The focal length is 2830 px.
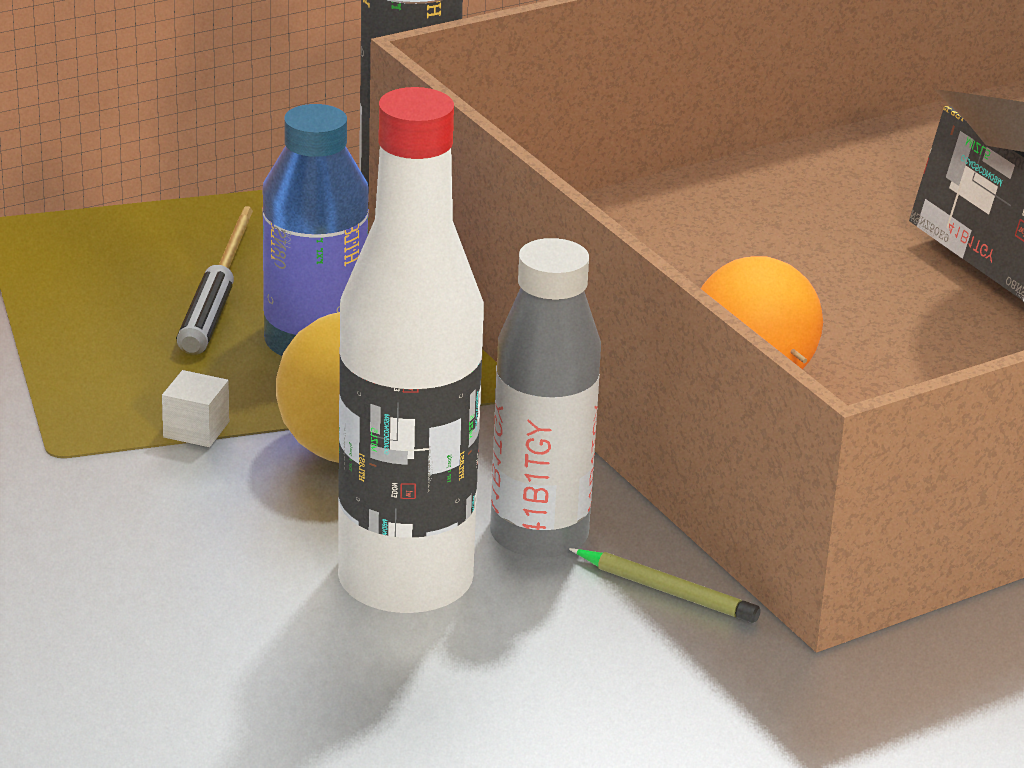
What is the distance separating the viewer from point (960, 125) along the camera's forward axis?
58.02 inches

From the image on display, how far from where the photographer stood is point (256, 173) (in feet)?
6.27

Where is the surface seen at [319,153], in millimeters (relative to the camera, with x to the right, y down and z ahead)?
(-92, -110, 1350)

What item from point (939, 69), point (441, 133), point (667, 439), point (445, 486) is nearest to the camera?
point (441, 133)

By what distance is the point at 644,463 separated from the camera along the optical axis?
1.30 metres

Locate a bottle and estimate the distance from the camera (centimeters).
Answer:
(410, 376), 116.6 centimeters

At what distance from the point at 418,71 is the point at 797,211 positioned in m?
0.25

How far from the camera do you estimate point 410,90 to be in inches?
45.00

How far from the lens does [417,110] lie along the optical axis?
1.13m

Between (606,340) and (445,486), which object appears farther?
(606,340)

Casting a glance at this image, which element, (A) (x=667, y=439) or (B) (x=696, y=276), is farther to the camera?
(B) (x=696, y=276)

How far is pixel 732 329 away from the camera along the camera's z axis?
120.9 centimetres

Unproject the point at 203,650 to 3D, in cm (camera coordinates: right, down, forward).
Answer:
(-13.1, 11.3, 120.3)

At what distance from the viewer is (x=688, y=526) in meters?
1.28

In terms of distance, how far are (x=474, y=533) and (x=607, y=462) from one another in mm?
115

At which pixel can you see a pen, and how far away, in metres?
(672,585), 1.244 metres

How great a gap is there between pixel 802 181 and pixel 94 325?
410 millimetres

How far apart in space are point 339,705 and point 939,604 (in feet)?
0.89

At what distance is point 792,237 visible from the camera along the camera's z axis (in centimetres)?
152.0
